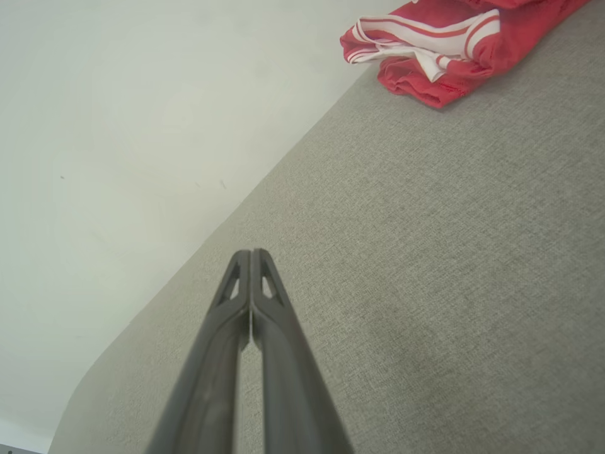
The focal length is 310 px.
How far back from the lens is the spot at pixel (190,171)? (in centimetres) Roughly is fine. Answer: 59 centimetres
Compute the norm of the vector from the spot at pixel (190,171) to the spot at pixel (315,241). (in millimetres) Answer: 402 millimetres
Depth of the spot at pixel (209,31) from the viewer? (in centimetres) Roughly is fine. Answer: 50 centimetres
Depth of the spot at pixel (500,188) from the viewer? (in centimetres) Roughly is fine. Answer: 19 centimetres
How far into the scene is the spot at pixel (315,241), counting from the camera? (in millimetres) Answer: 283 millimetres
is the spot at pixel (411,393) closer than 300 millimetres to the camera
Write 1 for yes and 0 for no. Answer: 1
